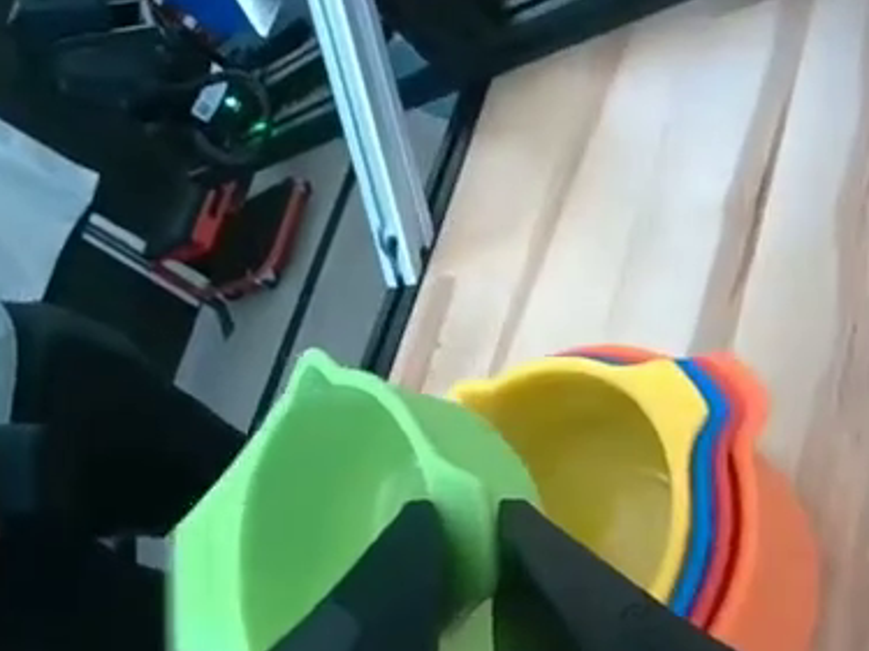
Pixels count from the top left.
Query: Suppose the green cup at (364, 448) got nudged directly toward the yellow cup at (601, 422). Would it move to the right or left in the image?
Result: right
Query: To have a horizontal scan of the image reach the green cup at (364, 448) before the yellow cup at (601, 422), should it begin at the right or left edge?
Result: left
